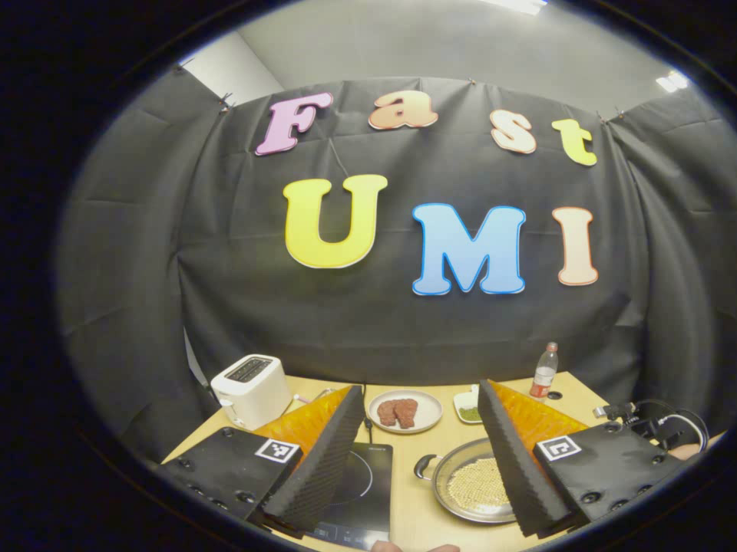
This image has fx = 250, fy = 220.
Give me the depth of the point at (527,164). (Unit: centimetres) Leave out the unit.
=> 65.0
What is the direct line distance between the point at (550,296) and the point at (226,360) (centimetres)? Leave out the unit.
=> 130.3
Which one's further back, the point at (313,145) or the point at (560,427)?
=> point at (313,145)
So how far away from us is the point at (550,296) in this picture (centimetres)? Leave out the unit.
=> 65.5
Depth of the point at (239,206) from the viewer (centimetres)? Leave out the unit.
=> 80.4
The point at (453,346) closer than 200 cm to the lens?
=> Yes
